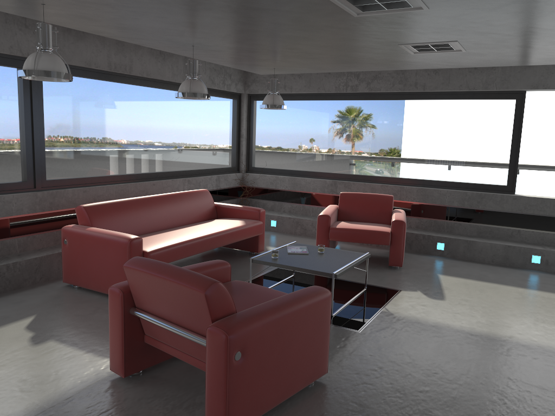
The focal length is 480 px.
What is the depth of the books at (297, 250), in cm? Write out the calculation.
Edge pixels: (287, 249), (307, 250)
True size: about 23.6 cm
Size in the image = sqrt((307 - 287)^2 + (250 - 249)^2) = 20 px
Distance = focal length * true size / size in the image = 480 * 23.6 / 20 = 566.4 cm
